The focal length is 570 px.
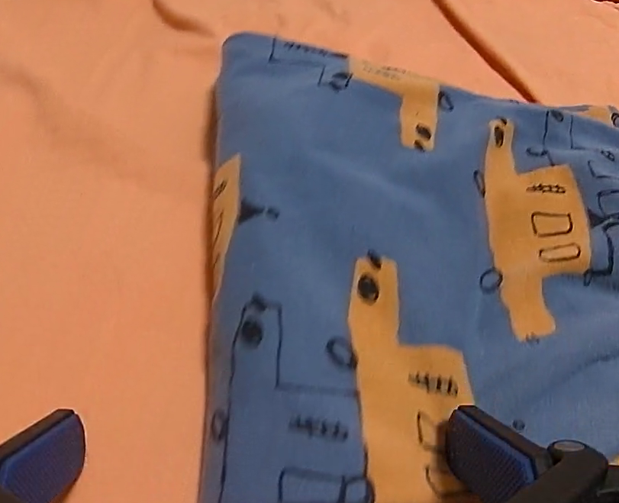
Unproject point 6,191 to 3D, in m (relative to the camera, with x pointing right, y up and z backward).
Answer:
(-0.131, 0.028, -0.222)

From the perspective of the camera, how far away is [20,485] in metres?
0.095

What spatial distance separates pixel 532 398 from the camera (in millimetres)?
161

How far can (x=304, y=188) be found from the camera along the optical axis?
0.188m

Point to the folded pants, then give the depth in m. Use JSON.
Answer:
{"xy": [420, 284], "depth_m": 0.179}

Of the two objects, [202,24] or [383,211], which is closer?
[383,211]

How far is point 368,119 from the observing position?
0.706ft

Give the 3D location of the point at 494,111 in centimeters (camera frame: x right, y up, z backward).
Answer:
(8.1, 6.2, -23.5)

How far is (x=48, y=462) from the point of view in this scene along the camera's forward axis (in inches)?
4.30

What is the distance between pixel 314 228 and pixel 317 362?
1.83 inches

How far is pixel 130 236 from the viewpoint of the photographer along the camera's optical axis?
0.674 ft

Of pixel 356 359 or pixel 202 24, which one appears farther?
pixel 202 24

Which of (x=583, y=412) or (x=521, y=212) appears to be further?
(x=521, y=212)

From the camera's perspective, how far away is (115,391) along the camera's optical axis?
0.161m

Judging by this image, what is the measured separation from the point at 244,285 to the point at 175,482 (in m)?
0.060

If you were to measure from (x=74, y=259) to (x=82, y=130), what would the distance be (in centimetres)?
8.6

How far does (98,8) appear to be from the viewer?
1.214ft

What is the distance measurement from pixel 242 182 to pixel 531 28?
1.023 ft
